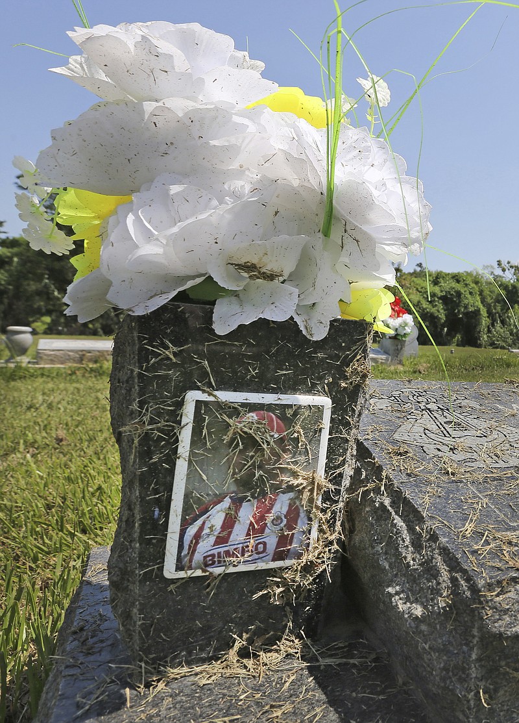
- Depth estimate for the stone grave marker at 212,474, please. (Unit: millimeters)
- approximately 466 mm
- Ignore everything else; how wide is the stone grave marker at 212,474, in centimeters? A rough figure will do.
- approximately 15 cm
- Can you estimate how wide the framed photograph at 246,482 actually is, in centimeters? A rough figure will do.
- approximately 10 cm
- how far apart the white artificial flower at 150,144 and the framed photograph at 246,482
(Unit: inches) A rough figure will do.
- approximately 9 in
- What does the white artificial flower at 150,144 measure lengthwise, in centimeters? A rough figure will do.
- approximately 15 cm
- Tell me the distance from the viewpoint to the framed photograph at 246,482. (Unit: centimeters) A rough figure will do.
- approximately 47 cm
